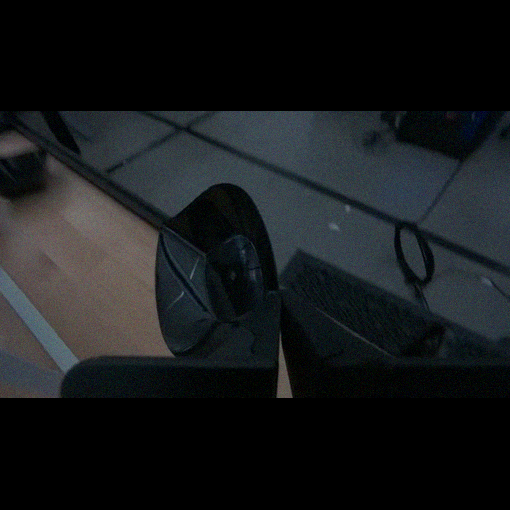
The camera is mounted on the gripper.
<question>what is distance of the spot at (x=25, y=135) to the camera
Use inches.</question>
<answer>19.9 in</answer>
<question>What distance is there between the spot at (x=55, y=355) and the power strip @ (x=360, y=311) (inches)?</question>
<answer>19.8 in</answer>
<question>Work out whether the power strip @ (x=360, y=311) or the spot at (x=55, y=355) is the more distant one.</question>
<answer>the power strip @ (x=360, y=311)</answer>
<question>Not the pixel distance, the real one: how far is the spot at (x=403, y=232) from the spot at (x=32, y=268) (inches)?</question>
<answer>59.7 in</answer>
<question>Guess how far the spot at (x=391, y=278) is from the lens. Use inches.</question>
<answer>50.6 in</answer>
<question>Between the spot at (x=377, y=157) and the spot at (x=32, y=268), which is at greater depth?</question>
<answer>the spot at (x=377, y=157)</answer>
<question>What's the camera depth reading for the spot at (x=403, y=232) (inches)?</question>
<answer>56.4 in</answer>
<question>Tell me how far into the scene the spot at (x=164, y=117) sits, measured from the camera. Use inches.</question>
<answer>92.0 in</answer>
